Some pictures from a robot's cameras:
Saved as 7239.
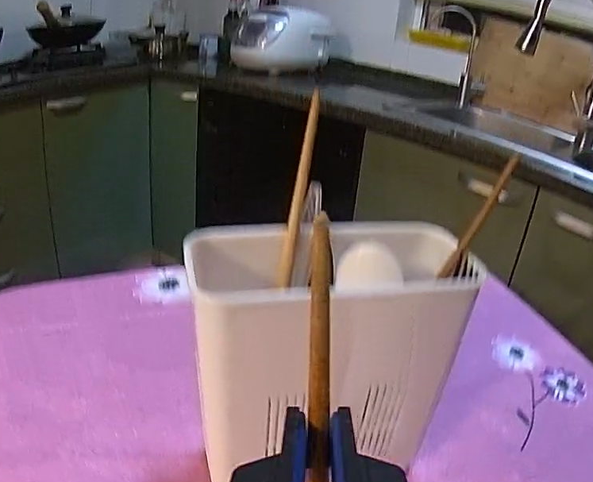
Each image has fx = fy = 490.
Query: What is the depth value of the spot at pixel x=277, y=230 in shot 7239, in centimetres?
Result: The distance between the lens and the spot at pixel x=277, y=230 in shot 7239 is 27.0 centimetres.
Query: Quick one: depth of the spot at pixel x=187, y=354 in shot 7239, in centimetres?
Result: The camera sees the spot at pixel x=187, y=354 in shot 7239 at a depth of 39.6 centimetres.
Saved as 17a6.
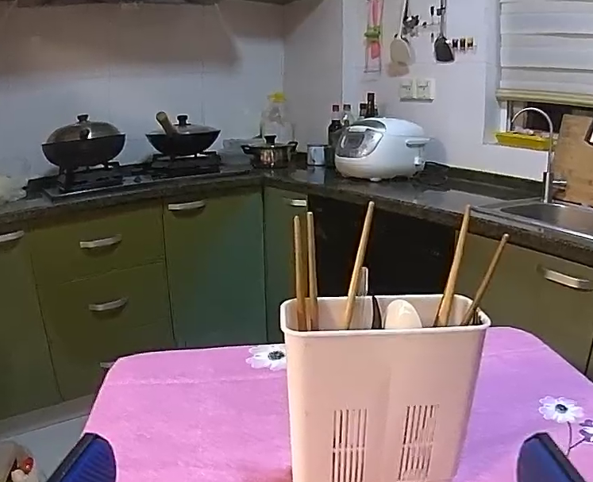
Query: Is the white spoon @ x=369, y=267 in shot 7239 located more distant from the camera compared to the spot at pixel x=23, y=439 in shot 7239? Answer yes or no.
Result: no
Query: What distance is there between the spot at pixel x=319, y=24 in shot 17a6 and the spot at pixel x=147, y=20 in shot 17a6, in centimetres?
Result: The vector from the spot at pixel x=319, y=24 in shot 17a6 to the spot at pixel x=147, y=20 in shot 17a6 has a length of 80.0 centimetres.
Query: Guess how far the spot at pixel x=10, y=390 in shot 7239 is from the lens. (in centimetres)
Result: The camera is separated from the spot at pixel x=10, y=390 in shot 7239 by 33.1 centimetres.
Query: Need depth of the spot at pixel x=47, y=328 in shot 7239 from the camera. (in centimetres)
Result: The scene depth at the spot at pixel x=47, y=328 in shot 7239 is 40.5 centimetres.
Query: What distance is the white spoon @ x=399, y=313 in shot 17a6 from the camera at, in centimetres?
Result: The white spoon @ x=399, y=313 in shot 17a6 is at a depth of 33.1 centimetres.
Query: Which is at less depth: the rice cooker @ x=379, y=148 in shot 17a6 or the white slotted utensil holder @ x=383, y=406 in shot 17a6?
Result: Out of the rice cooker @ x=379, y=148 in shot 17a6 and the white slotted utensil holder @ x=383, y=406 in shot 17a6, closest to the camera is the white slotted utensil holder.
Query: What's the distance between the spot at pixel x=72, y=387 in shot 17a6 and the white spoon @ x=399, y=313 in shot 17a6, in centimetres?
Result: The straight-line distance between the spot at pixel x=72, y=387 in shot 17a6 and the white spoon @ x=399, y=313 in shot 17a6 is 158.6 centimetres.
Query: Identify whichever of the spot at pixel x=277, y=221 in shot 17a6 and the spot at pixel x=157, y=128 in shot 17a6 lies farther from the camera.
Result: Of the spot at pixel x=277, y=221 in shot 17a6 and the spot at pixel x=157, y=128 in shot 17a6, the one farther from the camera is the spot at pixel x=157, y=128 in shot 17a6.
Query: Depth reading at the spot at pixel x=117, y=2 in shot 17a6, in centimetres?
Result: The distance from the camera to the spot at pixel x=117, y=2 in shot 17a6 is 187.2 centimetres.
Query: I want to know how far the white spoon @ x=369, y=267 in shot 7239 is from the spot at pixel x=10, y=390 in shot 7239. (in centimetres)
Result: The distance from the white spoon @ x=369, y=267 in shot 7239 to the spot at pixel x=10, y=390 in shot 7239 is 30.3 centimetres.
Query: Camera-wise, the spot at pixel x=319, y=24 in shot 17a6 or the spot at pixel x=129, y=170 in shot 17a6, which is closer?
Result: Comparing the spot at pixel x=319, y=24 in shot 17a6 with the spot at pixel x=129, y=170 in shot 17a6, the nearer to the camera is the spot at pixel x=129, y=170 in shot 17a6.
